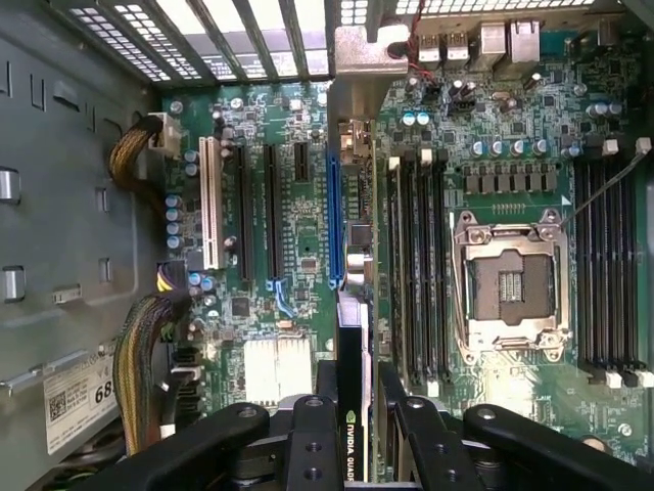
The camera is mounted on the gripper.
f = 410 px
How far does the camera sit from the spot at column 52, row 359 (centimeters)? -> The spot at column 52, row 359 sits about 17.6cm away.
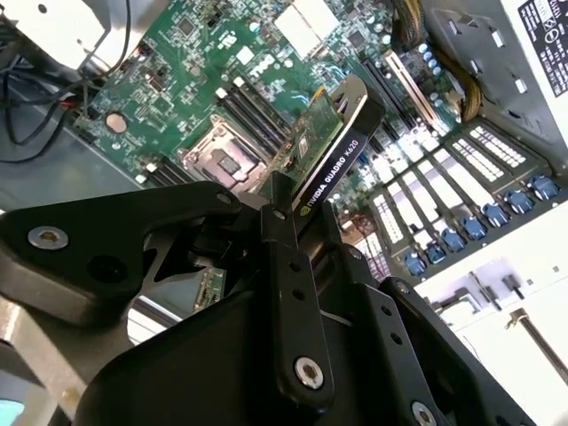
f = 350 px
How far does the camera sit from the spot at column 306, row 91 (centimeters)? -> The spot at column 306, row 91 sits about 35.3cm away.
